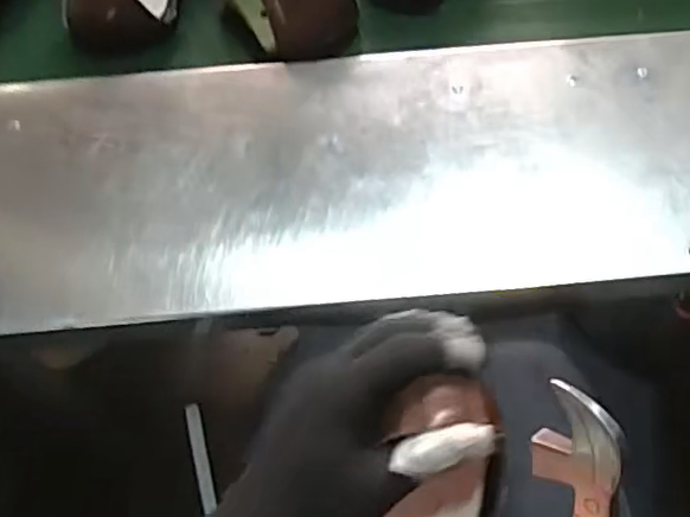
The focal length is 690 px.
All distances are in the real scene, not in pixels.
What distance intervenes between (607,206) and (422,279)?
154 mm

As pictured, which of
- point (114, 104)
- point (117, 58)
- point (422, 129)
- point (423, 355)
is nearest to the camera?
point (423, 355)

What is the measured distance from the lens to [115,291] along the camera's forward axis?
0.535 meters

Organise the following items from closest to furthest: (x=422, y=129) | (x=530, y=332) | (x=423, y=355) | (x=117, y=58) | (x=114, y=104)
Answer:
(x=423, y=355) → (x=530, y=332) → (x=422, y=129) → (x=114, y=104) → (x=117, y=58)

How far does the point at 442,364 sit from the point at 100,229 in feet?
1.041

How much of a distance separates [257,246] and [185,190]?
0.244 ft

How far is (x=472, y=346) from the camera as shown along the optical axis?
0.352 m

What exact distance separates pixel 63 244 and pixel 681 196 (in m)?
0.475

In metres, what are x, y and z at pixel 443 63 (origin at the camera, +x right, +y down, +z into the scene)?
(0.087, -0.167, 0.576)

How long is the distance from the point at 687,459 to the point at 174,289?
1.797 feet

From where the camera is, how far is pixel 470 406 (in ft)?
1.142

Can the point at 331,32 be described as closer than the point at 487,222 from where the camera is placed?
No

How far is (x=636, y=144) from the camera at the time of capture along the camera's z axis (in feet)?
1.714

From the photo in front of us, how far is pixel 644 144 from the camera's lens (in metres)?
0.523

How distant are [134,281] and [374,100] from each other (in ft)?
0.764

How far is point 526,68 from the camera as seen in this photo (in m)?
0.561

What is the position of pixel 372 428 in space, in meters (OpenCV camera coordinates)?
(0.016, 0.082, 0.339)

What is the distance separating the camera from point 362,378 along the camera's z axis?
0.342 metres

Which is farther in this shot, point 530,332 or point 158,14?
point 158,14

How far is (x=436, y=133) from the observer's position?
0.546 m

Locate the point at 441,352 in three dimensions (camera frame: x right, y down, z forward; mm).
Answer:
(51, 47, 347)

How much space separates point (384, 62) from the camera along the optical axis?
579mm

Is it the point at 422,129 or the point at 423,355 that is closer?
the point at 423,355
